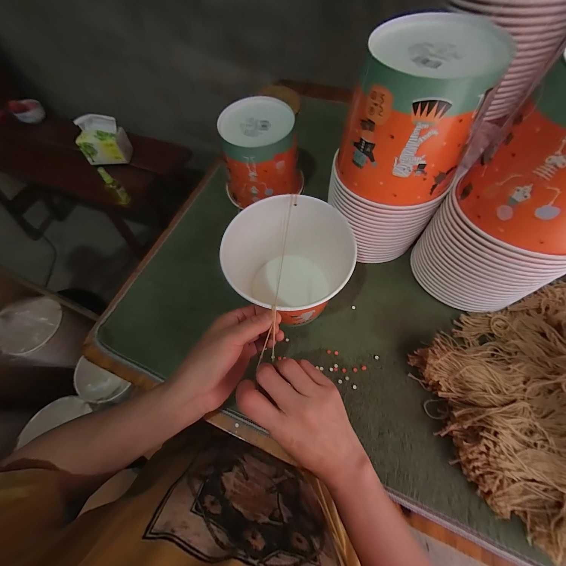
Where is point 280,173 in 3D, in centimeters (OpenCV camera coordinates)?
(-0.4, -19.3, 43.5)

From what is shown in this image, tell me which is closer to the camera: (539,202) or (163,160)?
(539,202)

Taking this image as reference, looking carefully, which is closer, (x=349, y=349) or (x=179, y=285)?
(x=349, y=349)

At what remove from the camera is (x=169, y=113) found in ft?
3.693

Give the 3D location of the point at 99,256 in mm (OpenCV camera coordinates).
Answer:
(-991, -142, 1335)

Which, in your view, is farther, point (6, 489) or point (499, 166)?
point (499, 166)

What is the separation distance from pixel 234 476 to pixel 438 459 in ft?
0.821

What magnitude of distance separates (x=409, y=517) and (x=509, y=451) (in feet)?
0.455

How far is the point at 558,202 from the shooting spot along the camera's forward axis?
0.730 ft

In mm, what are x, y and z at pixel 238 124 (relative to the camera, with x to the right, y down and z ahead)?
(-77, -272, 425)

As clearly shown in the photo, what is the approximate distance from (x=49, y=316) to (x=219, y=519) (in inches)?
28.85

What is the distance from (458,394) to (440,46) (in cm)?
39.7

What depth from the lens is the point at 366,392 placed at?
0.350 m

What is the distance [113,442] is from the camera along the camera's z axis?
9.17 inches

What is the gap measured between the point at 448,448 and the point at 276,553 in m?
0.239

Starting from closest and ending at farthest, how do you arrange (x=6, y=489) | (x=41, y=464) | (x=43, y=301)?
(x=6, y=489), (x=41, y=464), (x=43, y=301)

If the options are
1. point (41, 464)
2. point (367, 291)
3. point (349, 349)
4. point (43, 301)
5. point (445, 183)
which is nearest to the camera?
point (41, 464)

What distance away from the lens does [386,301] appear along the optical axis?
407 mm

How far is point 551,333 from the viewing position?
32.8 cm

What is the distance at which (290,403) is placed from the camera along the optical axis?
0.722ft

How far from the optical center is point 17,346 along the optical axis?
2.077ft

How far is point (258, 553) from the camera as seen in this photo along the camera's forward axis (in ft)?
0.649

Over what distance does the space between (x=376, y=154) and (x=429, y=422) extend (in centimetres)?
34.4
